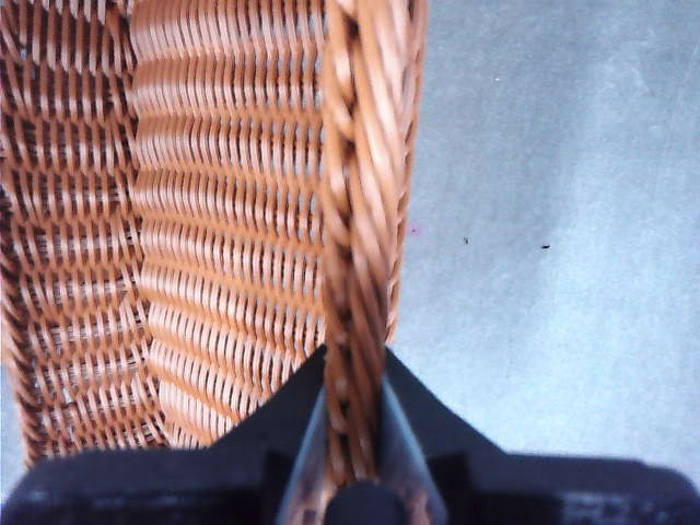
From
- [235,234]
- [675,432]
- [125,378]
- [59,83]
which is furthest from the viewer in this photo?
[675,432]

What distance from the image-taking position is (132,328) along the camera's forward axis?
0.844ft

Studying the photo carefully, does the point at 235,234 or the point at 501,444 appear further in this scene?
the point at 501,444

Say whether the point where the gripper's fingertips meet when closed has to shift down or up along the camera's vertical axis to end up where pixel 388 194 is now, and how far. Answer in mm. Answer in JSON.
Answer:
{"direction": "up", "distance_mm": 39}

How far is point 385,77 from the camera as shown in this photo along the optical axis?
0.095 m

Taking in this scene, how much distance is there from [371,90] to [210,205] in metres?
0.142

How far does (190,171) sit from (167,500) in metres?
0.195

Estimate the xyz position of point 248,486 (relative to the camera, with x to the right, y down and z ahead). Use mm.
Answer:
(-12, 24, 53)

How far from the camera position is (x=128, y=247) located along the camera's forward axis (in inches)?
10.03

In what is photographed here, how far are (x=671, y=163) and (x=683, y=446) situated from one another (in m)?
0.195

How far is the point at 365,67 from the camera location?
3.78 inches

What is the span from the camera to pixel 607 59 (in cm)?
33.8

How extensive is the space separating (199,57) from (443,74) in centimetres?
19.4

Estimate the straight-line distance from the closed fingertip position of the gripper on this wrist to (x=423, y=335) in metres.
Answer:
0.234

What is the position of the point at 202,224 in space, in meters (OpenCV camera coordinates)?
(-0.071, -0.016, 0.224)

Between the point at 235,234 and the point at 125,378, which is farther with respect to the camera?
the point at 125,378

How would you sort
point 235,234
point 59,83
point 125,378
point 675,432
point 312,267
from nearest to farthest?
point 312,267 → point 235,234 → point 59,83 → point 125,378 → point 675,432

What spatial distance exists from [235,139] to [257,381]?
0.102 m

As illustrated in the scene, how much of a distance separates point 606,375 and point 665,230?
0.353 ft

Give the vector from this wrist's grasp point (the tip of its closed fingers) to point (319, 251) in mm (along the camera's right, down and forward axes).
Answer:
(-14, -30, 48)

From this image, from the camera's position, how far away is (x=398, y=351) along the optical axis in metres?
0.363

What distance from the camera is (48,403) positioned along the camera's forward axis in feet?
0.766

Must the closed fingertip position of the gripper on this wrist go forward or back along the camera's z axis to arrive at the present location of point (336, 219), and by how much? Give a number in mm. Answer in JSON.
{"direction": "back", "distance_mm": 30}

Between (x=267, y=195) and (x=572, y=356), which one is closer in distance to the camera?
(x=267, y=195)

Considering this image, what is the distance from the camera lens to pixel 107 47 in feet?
0.797

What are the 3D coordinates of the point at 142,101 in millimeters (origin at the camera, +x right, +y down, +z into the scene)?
(-107, -80, 246)

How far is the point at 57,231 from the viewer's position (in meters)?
0.237
